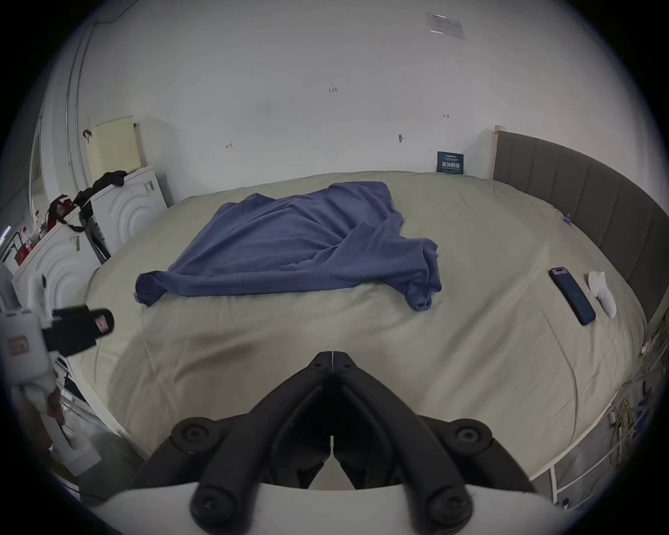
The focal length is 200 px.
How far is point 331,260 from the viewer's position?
0.309 meters

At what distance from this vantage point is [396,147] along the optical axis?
0.918m

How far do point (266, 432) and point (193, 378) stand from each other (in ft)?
0.733

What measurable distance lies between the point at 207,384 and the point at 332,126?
44.51 inches

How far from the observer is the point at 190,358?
0.662ft

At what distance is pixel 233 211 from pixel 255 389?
1.724ft

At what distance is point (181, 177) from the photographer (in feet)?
3.410

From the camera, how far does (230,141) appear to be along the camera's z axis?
3.009ft

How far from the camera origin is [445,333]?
8.32 inches

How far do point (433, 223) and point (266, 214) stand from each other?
17.21 inches

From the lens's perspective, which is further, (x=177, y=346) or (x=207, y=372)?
(x=177, y=346)

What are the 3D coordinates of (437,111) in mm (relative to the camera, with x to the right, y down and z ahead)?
(556, -846, 758)

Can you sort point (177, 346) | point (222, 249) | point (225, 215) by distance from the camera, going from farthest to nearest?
point (225, 215)
point (222, 249)
point (177, 346)

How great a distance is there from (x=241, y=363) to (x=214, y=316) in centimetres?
10.0

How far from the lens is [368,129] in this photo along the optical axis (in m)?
0.871

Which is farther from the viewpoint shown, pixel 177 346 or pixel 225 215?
pixel 225 215

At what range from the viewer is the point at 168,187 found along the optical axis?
42.45 inches

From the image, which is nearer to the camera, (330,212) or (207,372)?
(207,372)

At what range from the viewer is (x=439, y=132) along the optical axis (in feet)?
2.720

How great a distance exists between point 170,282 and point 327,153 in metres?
0.973

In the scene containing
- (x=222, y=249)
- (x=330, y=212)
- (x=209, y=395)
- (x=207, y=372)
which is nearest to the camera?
(x=209, y=395)

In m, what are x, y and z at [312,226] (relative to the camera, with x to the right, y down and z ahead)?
(-0.047, -0.090, 0.419)

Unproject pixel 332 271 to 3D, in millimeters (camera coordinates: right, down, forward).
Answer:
(-4, 6, 290)
